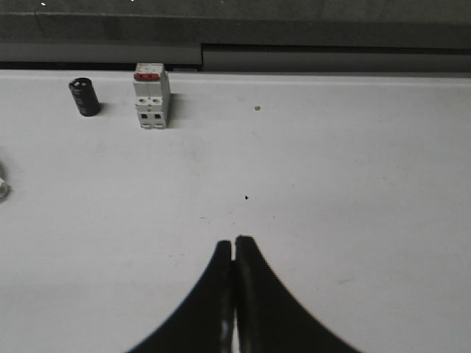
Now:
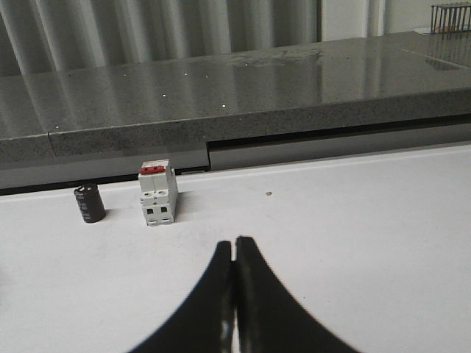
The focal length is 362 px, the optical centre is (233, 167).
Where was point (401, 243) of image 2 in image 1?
[362, 176]
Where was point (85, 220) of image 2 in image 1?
[81, 114]
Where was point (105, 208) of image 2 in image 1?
[99, 101]
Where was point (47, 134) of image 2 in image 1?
[33, 13]
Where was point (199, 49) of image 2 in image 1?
out of view
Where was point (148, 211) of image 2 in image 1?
[142, 116]
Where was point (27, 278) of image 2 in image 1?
[33, 168]
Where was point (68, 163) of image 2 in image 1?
[57, 45]
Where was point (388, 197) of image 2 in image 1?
[363, 126]
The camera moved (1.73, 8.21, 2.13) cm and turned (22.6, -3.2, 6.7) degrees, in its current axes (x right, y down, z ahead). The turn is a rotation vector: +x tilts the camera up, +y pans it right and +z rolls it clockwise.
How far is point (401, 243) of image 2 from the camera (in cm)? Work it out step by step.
In image 1: (362, 176)
Lens distortion: small
Without the rotation = (362, 176) rotated by (-22.6, 3.2, -6.7) degrees = (407, 311)
Disparity in y = 311 - 243 = 68 px
Pixels from centre = 311 - 167 = 144 px
Depth = (focal length * move down - pixels from centre * move ahead) / disparity = (362 * 8.21 - 144 * 2.13) / 68 = (2972.02 - 306.72) / 68 = 2665.3 / 68 = 39.2 cm
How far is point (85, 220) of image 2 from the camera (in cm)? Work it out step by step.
In image 1: (81, 114)
Lens distortion: small
Without the rotation = (81, 114) rotated by (-22.6, 3.2, -6.7) degrees = (104, 276)
Disparity in y = 276 - 220 = 56 px
Pixels from centre = 276 - 167 = 109 px
Depth = (focal length * move down - pixels from centre * move ahead) / disparity = (362 * 8.21 - 109 * 2.13) / 56 = (2972.02 - 232.17) / 56 = 2739.85 / 56 = 48.9 cm
